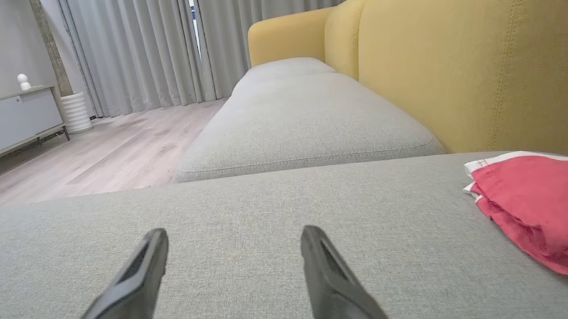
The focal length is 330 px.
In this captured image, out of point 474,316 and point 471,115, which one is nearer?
point 474,316

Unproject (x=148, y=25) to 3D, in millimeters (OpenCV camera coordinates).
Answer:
(-1441, -1421, 3548)

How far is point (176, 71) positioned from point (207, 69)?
1.111ft

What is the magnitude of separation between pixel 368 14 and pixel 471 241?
1290 millimetres

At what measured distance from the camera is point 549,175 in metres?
0.32

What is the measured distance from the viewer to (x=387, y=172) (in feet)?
1.45

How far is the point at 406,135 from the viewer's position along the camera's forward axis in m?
0.69

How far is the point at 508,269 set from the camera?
0.827 ft

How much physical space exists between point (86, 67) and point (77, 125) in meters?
0.95

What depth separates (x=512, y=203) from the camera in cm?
30.0

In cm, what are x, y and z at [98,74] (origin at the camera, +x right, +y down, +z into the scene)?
(-211.5, -99.0, 366.8)

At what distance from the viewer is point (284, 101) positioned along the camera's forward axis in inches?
39.98

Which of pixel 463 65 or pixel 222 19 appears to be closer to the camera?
pixel 463 65

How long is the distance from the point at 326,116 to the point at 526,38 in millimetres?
367

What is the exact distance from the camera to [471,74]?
0.64m

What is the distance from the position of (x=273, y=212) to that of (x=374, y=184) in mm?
130

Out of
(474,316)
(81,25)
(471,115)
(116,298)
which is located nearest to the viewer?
(116,298)

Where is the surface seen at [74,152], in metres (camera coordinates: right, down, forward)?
(-1.619, -0.076, 2.379)

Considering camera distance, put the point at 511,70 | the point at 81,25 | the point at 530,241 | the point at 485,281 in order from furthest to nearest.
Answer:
the point at 81,25, the point at 511,70, the point at 530,241, the point at 485,281

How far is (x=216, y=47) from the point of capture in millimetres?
3634

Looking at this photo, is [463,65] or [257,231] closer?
[257,231]

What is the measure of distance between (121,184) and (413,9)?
1.39 metres

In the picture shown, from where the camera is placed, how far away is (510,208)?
295mm
